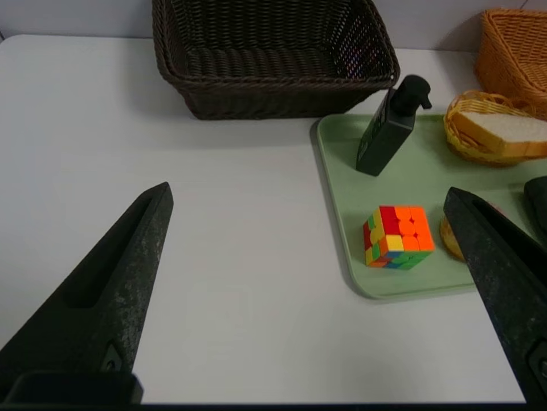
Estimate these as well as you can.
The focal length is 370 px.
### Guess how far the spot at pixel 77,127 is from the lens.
Approx. 471 mm

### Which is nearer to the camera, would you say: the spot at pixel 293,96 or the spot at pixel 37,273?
The spot at pixel 37,273

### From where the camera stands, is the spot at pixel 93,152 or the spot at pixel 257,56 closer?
The spot at pixel 93,152

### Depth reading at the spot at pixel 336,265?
Approx. 429 mm

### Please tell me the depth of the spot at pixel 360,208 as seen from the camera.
Approx. 469 mm

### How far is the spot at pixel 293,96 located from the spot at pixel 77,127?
Approx. 278 mm

